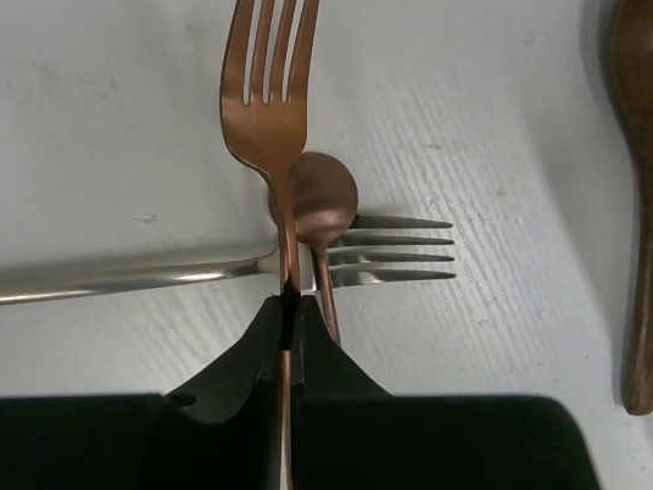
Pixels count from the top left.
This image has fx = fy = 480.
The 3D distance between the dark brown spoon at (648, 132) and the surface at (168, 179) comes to 0.158 m.
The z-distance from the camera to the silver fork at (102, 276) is 0.163 m.
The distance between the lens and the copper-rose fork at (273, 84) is 0.141 m.
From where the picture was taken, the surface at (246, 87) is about 0.141 m away.
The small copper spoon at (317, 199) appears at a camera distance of 0.157 m.
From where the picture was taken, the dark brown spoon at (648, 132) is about 0.159 m away.
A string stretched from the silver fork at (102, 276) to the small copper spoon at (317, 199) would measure 0.079 m.
